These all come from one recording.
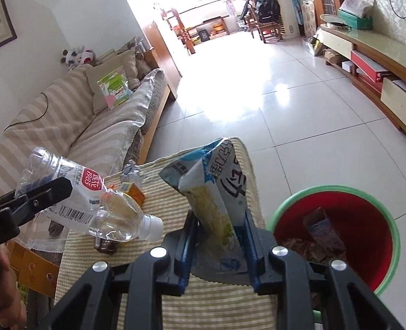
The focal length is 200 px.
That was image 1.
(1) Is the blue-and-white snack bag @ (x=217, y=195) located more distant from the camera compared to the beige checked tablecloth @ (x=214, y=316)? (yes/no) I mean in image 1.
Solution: No
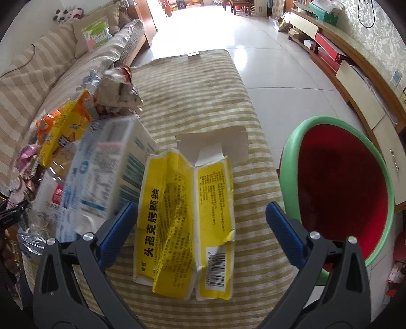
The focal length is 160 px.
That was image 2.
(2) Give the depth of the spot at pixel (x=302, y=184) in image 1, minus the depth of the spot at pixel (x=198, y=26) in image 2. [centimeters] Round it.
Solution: -72
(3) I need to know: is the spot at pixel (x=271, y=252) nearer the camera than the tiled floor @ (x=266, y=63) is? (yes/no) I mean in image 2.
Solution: Yes
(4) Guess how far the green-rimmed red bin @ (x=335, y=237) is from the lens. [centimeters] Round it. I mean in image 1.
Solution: 33
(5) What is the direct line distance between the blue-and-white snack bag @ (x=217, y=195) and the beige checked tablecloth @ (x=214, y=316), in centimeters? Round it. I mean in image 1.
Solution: 24
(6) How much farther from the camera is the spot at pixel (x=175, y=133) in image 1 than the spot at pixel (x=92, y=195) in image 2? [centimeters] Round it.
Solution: 138
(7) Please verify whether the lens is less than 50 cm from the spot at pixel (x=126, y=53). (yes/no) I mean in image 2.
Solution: No
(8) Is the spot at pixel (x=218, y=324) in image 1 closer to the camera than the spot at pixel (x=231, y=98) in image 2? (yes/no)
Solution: No
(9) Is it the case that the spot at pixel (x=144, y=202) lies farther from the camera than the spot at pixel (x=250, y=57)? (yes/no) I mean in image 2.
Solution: No
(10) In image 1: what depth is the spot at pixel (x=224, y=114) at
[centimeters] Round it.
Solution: 141
